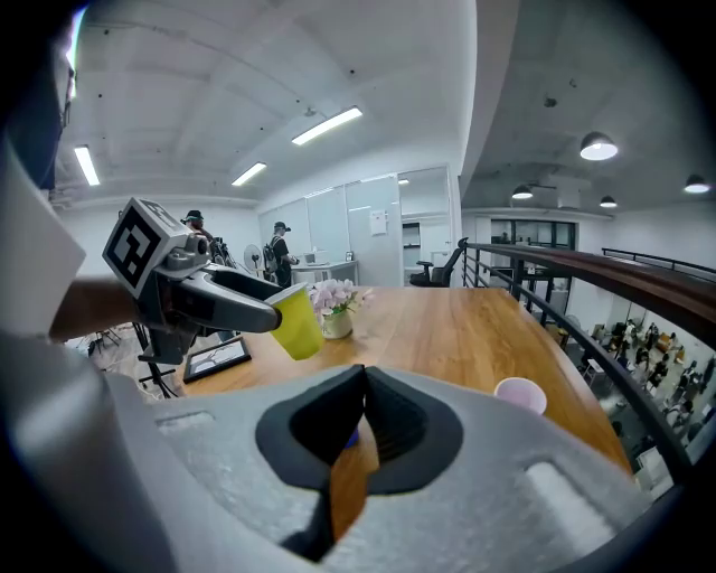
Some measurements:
pixel column 298, row 197 depth: 3.88 m
depth at pixel column 516, row 331: 0.38 m
farther one between pixel column 355, row 247 and pixel column 288, row 216: Pixel column 288, row 216
3D distance between pixel column 331, row 166 and pixel column 298, row 197: 1.20 m
pixel column 380, row 174 depth: 2.92 m
depth at pixel column 265, row 150: 2.85 m
depth to pixel column 331, row 166: 3.28 m
